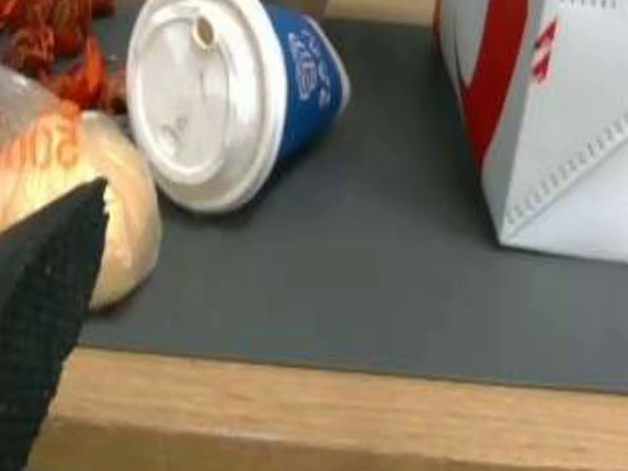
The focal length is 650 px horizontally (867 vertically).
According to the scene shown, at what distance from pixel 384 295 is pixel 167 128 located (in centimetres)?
12.0

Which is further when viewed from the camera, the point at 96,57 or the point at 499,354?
the point at 96,57

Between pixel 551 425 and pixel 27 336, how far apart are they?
203 millimetres

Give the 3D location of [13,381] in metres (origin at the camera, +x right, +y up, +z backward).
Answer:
(-0.040, -0.014, -0.086)

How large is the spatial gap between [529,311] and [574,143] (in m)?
0.065

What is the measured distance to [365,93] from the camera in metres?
0.467

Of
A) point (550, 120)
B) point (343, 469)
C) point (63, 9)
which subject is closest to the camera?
point (343, 469)

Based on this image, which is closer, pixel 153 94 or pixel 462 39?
pixel 153 94

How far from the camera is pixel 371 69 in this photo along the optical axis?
0.507m

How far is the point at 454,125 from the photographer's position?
1.418 ft

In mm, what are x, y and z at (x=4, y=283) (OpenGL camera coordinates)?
(-41, -5, -86)

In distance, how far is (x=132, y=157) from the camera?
0.280m

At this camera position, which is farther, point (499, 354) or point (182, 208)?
point (182, 208)

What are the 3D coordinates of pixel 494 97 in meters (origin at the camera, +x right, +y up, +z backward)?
(0.095, 0.054, -0.332)

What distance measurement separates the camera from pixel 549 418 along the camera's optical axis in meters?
0.245

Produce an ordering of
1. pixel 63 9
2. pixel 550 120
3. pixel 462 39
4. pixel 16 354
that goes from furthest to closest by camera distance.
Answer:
pixel 63 9 > pixel 462 39 > pixel 550 120 > pixel 16 354

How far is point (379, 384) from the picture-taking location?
0.252 meters

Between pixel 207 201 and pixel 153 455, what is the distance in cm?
11.0

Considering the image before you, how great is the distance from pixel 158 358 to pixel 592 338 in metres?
0.182

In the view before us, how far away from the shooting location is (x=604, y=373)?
26.2 centimetres

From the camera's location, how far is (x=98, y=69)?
401mm

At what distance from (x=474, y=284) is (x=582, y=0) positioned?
0.106m

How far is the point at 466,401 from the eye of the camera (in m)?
0.248
